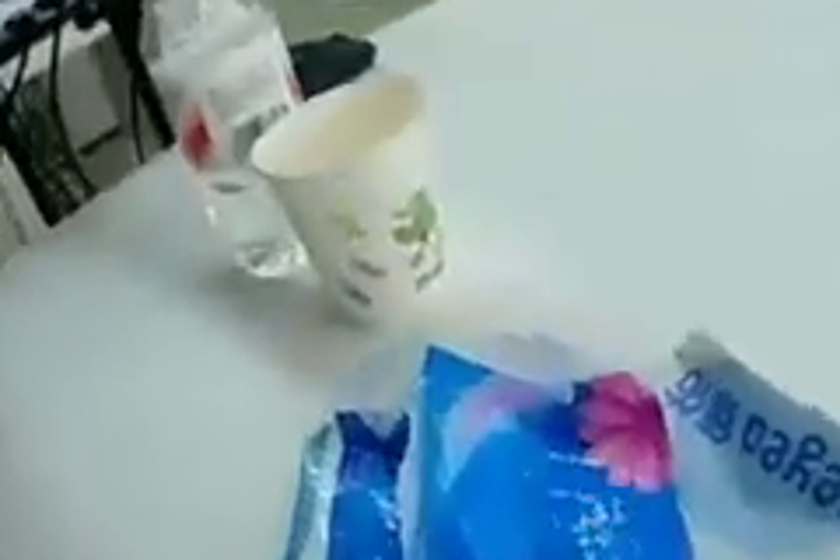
The paper cup width, in centimeters? roughly 5 cm
How far off is the bottle from whoever took this picture, in centimeters? roughly 27 cm
Looking at this photo, what's the depth of the paper cup, in centimeters? roughly 25 cm
How much is the distance from the bottle located at column 215, row 43 to the paper cup located at column 376, row 190, in centimeters? roughly 10 cm
